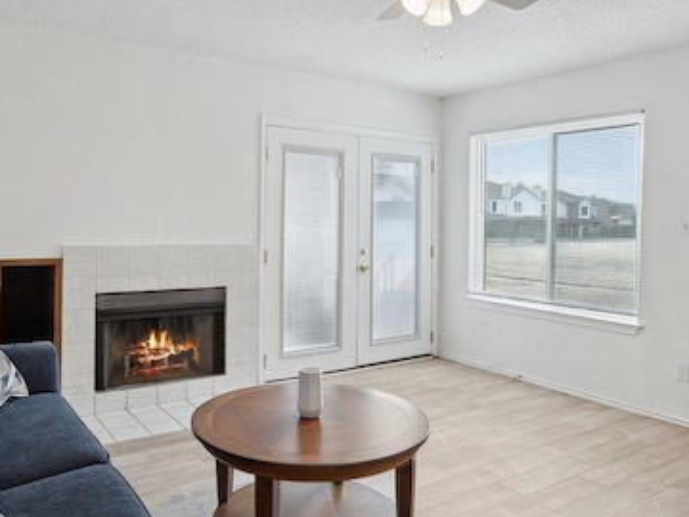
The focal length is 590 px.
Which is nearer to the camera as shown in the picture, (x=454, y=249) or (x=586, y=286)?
(x=586, y=286)

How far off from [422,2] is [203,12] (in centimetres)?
153

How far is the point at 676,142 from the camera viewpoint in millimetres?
4200

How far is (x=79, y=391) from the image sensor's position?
3.84m

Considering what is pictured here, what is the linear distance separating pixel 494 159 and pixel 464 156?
0.91 feet

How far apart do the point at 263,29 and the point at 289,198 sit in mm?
1504

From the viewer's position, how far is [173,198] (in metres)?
4.20

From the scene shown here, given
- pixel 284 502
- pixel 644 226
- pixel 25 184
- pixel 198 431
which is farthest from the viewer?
pixel 644 226

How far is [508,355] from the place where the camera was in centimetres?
533

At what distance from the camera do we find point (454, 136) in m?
5.71

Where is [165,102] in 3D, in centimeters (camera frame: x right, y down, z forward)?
(-130, -113, 412)

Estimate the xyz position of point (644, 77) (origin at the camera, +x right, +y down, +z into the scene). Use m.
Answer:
(2.11, -1.30, 4.35)

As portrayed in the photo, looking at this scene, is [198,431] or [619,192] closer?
[198,431]

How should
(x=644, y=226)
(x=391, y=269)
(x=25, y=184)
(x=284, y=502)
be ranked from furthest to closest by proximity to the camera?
(x=391, y=269), (x=644, y=226), (x=25, y=184), (x=284, y=502)

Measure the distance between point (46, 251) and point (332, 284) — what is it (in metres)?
2.33

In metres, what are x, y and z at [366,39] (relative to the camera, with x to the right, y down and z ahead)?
(0.14, -1.47, 3.90)

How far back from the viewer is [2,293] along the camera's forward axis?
356cm

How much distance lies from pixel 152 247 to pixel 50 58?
55.7 inches

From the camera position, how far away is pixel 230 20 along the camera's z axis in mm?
3486

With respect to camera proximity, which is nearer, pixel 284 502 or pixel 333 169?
pixel 284 502

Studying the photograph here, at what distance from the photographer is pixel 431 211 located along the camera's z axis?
5.81m

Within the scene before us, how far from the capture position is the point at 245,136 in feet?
14.8

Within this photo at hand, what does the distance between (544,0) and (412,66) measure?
1.46m
